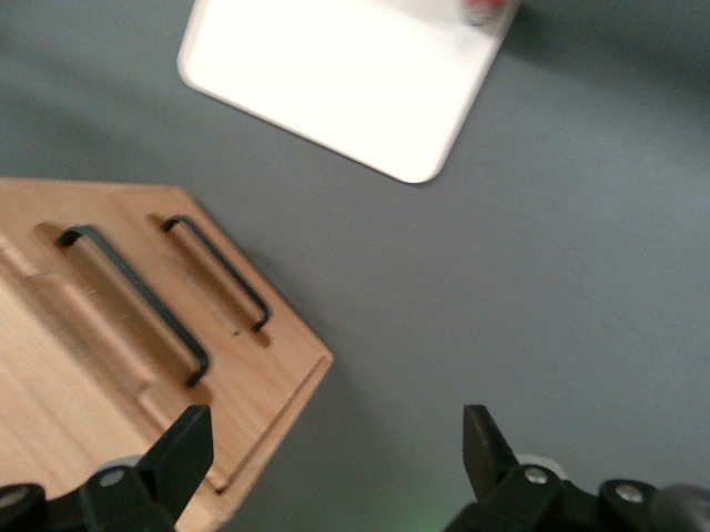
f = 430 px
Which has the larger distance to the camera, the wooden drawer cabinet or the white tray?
My answer is the white tray.
